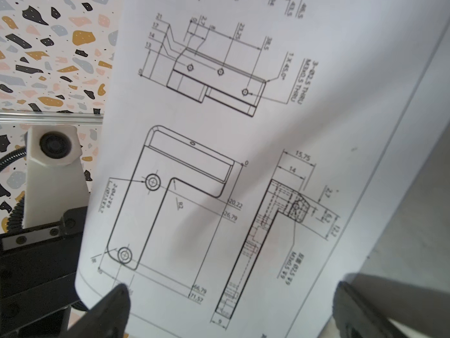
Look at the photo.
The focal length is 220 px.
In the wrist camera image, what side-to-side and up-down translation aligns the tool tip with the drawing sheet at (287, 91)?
Right 26 mm, then up 74 mm
